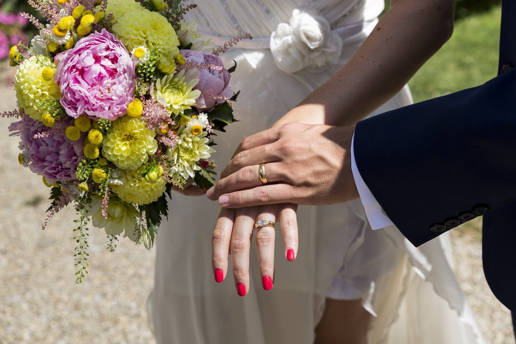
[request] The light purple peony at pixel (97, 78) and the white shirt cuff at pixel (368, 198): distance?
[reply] 31.7 cm
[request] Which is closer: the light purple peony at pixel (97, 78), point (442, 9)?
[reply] the light purple peony at pixel (97, 78)
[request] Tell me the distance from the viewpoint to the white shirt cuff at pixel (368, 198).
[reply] 84.1 cm
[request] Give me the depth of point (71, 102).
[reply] 82.3 cm
